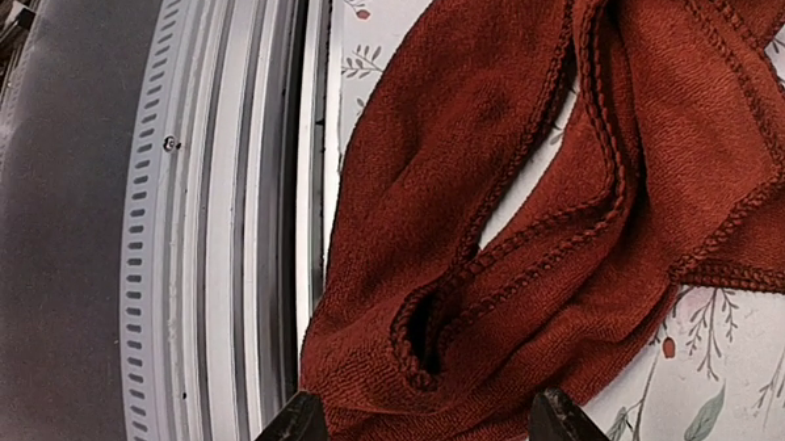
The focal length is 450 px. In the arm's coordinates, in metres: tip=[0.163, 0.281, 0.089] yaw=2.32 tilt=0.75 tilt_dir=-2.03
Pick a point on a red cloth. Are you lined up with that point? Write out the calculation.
Red cloth: pixel (678, 181)
Going straight down, the gripper lands at: (453, 391)
Error right in the image ≈ 0.070 m
Error up in the image ≈ 0.058 m
Image right, in the arm's axes = (cos(yaw), sin(yaw)) = (cos(2.32), sin(2.32)) = (-0.681, 0.732)
Image up, in the arm's axes = (-sin(yaw), cos(yaw)) = (-0.732, -0.681)
Move = error right × image right + error up × image up = 0.070 × (-0.681, 0.732) + 0.058 × (-0.732, -0.681) = (-0.090, 0.012) m
Target = tip + move = (0.163, 0.281) + (-0.090, 0.012) = (0.073, 0.293) m
Distance to move = √((-0.090)² + 0.012²) = 0.091 m
Lined up (within 0.02 m)? 0.091 ≥ 0.02, so no
